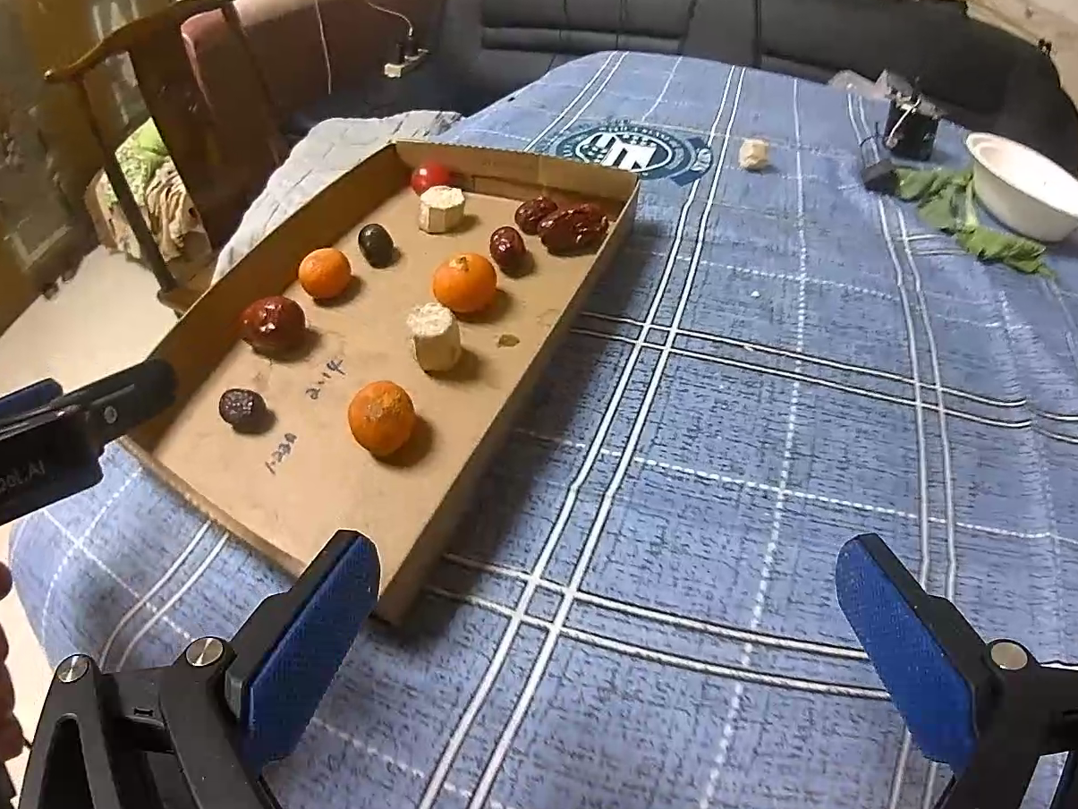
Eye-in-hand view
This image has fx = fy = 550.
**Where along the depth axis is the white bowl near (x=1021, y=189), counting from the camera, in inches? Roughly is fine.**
It's about 13 in away.

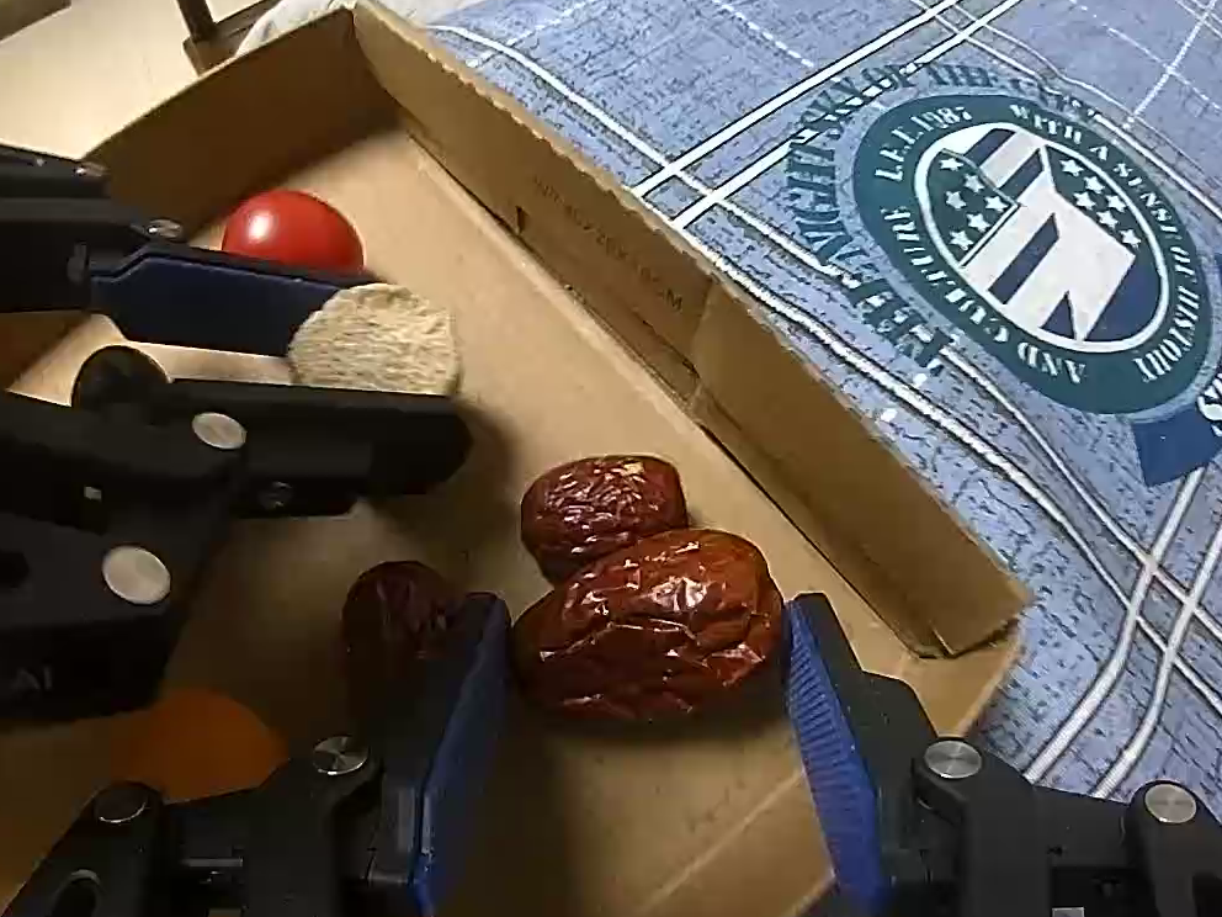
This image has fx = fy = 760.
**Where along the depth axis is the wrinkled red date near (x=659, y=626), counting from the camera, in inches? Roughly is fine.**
It's about 4 in away.

